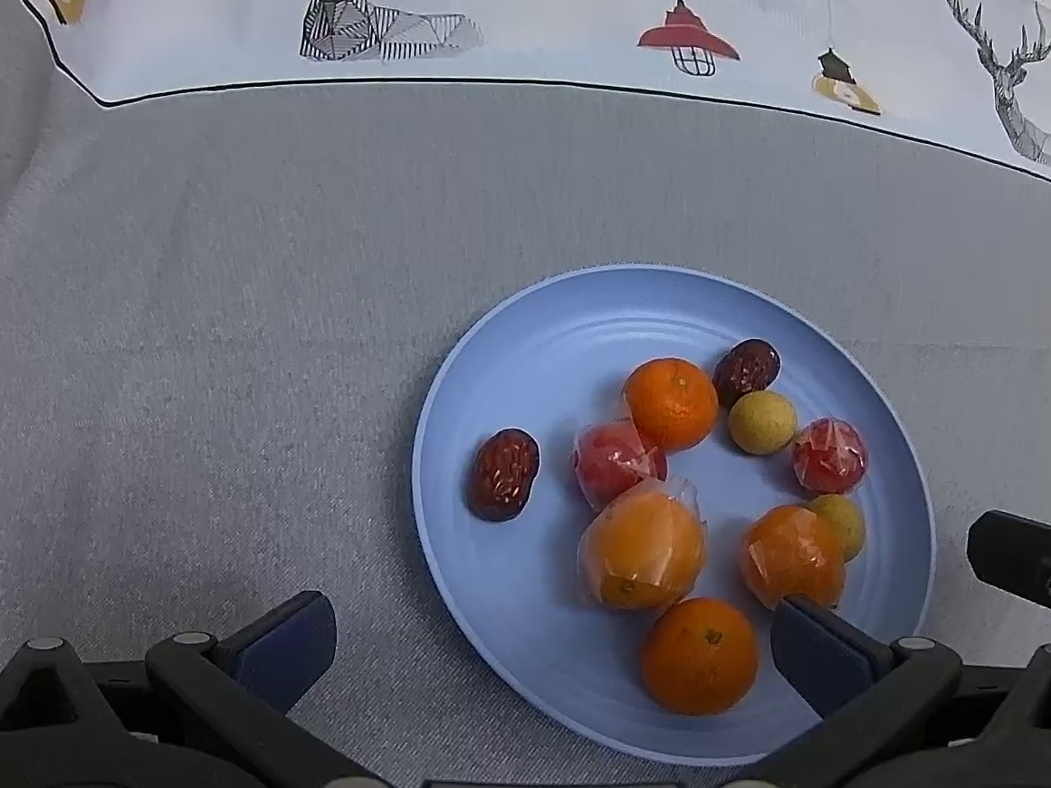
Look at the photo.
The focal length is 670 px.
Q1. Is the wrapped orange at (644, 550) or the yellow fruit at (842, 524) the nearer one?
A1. the wrapped orange

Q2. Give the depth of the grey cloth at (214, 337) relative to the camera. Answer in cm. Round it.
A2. about 25 centimeters

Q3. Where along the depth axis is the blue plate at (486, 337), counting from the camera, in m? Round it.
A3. about 0.25 meters

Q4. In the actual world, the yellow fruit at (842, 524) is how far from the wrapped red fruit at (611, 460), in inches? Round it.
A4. about 4 inches

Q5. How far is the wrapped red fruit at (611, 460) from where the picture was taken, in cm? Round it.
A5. about 23 centimeters

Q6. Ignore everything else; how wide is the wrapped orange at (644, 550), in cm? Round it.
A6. about 4 centimeters

